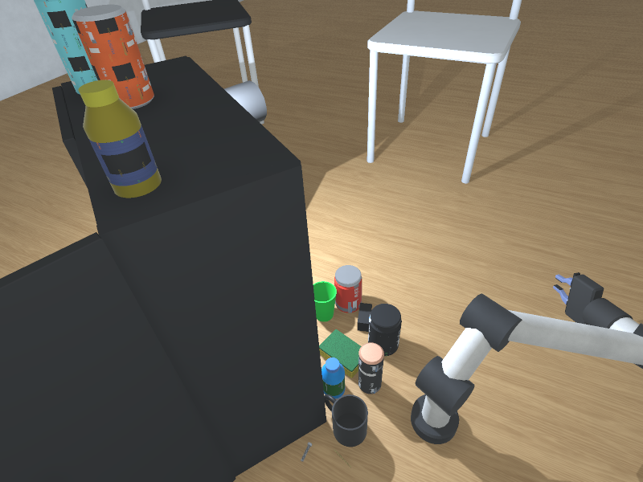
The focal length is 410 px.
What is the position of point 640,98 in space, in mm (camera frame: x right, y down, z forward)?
(1528, -684, 1954)

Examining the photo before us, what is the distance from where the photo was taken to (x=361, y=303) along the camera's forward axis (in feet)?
3.543

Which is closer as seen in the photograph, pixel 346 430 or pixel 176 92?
pixel 176 92

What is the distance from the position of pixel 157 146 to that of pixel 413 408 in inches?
28.23

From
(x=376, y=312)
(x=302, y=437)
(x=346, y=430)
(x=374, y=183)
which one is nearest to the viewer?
(x=346, y=430)

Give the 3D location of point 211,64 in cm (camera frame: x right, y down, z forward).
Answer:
(-70.5, -113.3, 261.7)

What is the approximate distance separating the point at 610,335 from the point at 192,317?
2.404ft

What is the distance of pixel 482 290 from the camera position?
113.6 cm

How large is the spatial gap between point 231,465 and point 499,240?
98.5 centimetres

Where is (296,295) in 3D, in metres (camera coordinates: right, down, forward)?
(-0.035, 0.077, 0.580)

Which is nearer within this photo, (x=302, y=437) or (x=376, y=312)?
(x=302, y=437)

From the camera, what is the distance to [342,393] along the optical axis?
92.6cm

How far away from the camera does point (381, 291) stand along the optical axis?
45.36 inches

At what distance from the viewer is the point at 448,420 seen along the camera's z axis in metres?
0.826

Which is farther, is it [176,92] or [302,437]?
[302,437]

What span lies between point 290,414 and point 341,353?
0.750 ft

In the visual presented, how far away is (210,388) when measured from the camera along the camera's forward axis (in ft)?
1.981

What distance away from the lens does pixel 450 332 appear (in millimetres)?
1039

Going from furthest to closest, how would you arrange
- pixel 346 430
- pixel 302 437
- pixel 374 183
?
pixel 374 183
pixel 302 437
pixel 346 430

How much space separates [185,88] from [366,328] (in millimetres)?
698

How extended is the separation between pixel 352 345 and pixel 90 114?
0.773 meters

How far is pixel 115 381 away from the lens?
47.0cm

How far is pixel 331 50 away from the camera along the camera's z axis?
2705mm
